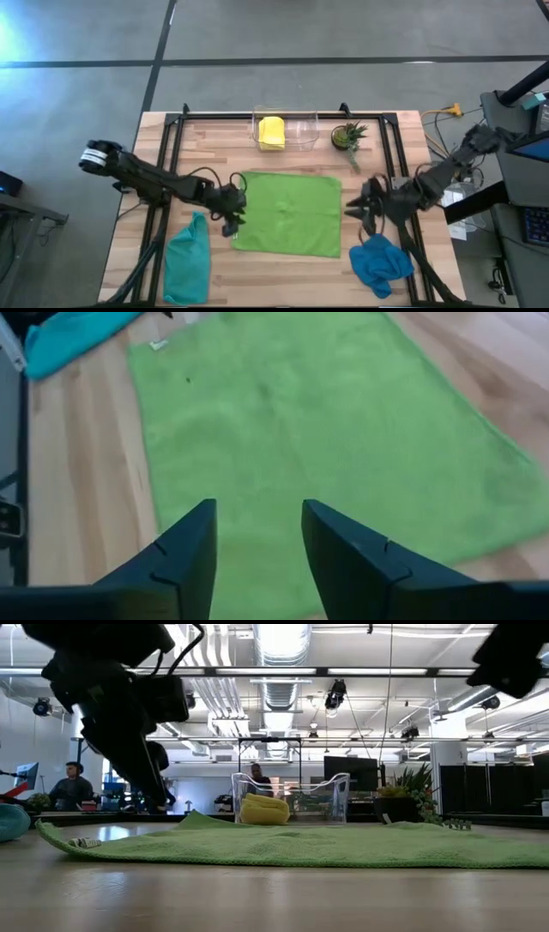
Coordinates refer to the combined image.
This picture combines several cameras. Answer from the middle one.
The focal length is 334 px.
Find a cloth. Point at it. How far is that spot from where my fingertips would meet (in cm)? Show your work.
Where the fingertips would meet: pixel (268, 512), depth: about 10.9 cm
Cloth: pixel (320, 427), depth: about 31.8 cm
Forward = object depth - fingertip depth = 31.8 - 10.9 = 20.9 cm
Right of the fingertips: about 7.1 cm
Down from the fingertips: about -4.5 cm
Straight-line distance = sqrt(forward^2 + right^2 + down^2) = sqrt(20.9^2 + 7.1^2 + (-4.5)^2) = 22.5 cm
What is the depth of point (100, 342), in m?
0.516
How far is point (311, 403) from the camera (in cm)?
33.5
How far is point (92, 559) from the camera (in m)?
0.337
